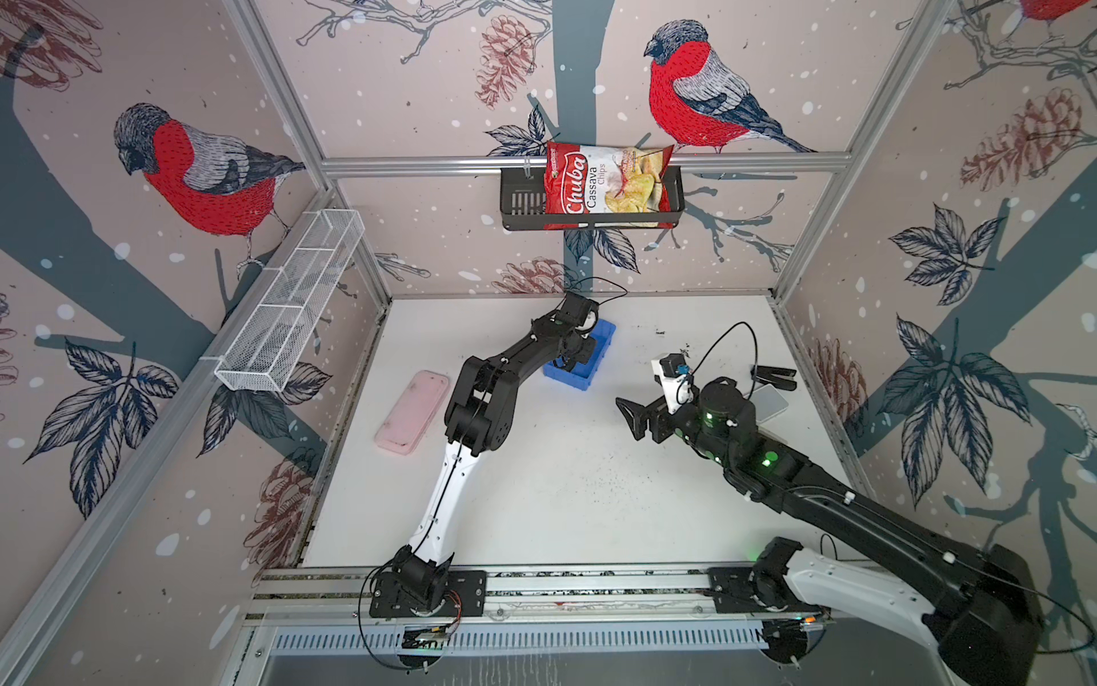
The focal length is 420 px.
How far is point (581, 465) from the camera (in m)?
0.906
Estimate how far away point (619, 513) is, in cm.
84.5
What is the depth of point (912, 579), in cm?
44.4
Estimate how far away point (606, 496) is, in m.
0.864
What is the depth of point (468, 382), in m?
0.648
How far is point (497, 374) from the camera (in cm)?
65.9
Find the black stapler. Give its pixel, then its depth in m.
(777, 377), 1.021 m
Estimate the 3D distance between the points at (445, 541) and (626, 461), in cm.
41.9
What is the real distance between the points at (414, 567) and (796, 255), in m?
1.166
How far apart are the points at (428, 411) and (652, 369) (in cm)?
55.8
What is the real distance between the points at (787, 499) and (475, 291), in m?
0.981
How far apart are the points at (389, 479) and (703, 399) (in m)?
0.688
